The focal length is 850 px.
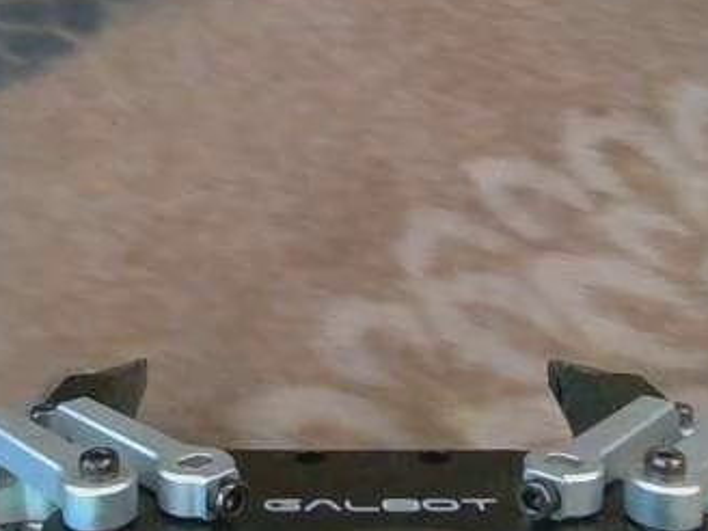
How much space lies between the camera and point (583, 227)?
31.7 centimetres

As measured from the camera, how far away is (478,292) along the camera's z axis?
30.2 cm

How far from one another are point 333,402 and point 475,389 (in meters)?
0.045

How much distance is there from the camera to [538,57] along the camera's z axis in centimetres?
38.8

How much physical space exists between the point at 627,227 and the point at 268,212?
0.136m

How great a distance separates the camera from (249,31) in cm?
42.9

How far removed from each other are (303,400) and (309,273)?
0.054m

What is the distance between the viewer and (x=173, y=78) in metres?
0.410

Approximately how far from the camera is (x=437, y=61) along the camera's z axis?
0.393 metres

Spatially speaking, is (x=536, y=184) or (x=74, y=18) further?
(x=74, y=18)

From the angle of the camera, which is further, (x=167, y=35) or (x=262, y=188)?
(x=167, y=35)

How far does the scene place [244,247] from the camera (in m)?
0.328

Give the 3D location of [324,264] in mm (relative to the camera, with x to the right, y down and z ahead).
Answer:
(-11, 0, 318)

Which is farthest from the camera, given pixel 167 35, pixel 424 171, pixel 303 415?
pixel 167 35

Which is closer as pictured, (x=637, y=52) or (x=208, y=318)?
(x=208, y=318)

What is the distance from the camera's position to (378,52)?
40.4 centimetres

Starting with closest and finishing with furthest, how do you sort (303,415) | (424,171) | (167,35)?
(303,415), (424,171), (167,35)

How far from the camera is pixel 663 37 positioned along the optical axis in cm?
38.9

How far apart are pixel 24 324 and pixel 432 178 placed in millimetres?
167

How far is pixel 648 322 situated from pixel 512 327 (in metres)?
0.044

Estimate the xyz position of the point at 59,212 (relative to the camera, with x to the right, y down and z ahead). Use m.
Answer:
(-0.125, -0.022, 0.354)

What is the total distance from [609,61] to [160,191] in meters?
0.208

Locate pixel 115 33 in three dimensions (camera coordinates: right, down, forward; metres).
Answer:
(-0.129, -0.125, 0.445)
